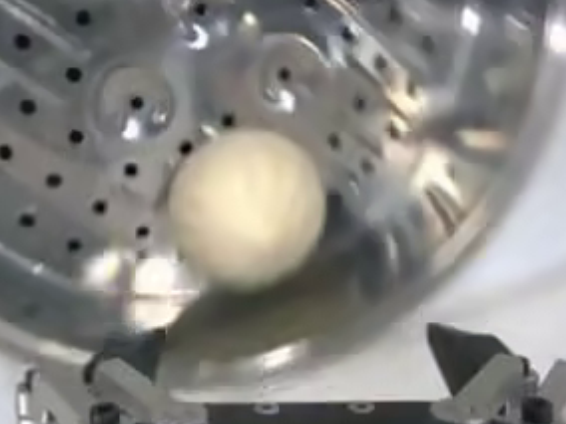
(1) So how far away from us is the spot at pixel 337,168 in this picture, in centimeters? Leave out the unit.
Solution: 33.4
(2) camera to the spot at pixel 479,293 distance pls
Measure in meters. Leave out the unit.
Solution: 0.615
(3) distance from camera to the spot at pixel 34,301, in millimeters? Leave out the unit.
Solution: 281
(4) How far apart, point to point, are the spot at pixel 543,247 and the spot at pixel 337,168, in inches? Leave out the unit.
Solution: 14.3
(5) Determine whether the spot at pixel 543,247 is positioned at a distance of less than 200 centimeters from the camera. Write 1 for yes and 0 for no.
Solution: 1
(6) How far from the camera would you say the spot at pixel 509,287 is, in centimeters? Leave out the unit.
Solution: 62.5
